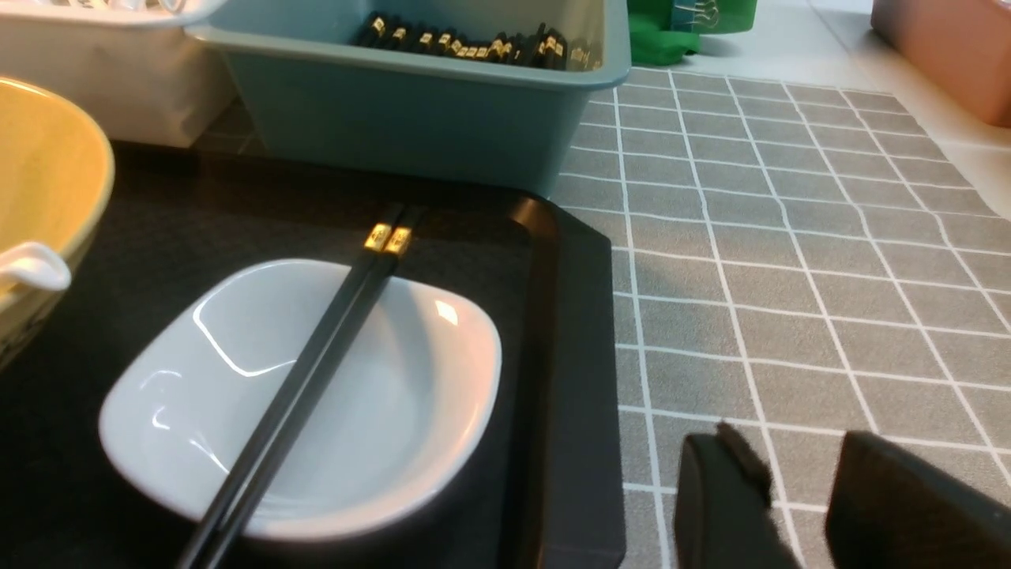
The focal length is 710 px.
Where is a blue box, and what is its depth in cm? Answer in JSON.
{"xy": [427, 111], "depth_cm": 36.4}
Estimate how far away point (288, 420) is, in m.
0.248
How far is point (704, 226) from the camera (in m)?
0.416
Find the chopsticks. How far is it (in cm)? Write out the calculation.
Pixel: (315, 371)
Opposite edges: (284, 380), (318, 400)
Span in the image = sqrt((318 - 284)^2 + (400 - 380)^2) = 39 px
Real span: about 1.4 cm
Depth = focal length * real span / span in the image = 710 * 1.4 / 39 = 25.5 cm
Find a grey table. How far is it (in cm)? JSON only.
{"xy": [790, 261], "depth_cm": 39.5}
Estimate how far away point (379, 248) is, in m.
0.341
